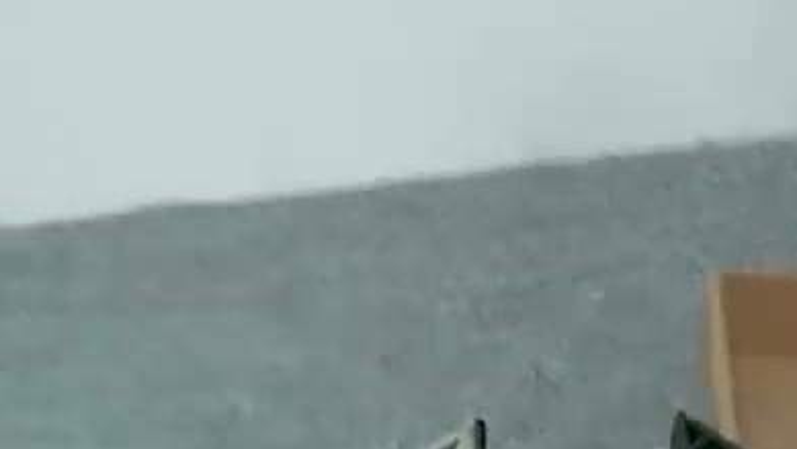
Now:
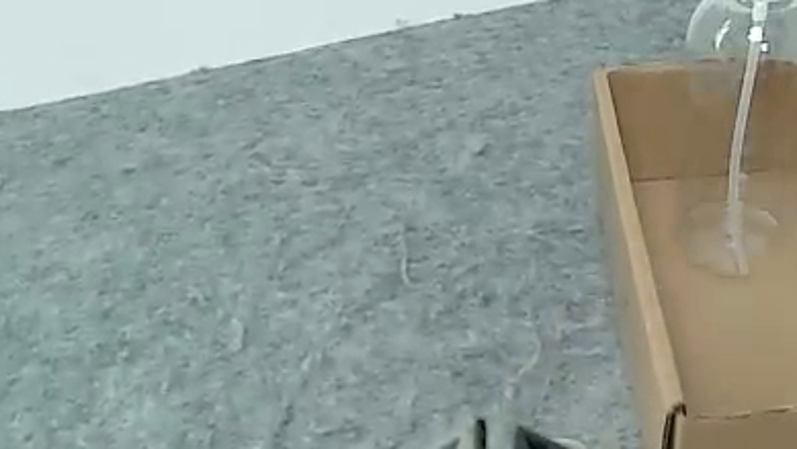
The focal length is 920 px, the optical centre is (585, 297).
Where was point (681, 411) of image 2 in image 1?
out of view
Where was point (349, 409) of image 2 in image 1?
out of view
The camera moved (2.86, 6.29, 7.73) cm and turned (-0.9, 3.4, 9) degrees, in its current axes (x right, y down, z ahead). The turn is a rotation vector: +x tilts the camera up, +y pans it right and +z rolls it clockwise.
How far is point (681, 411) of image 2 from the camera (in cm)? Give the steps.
In image 1: out of view, so can't triangulate
Depth by eye ≈ 25.6 cm
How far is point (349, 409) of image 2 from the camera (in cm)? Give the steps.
In image 1: out of view, so can't triangulate
Depth by eye ≈ 33.4 cm
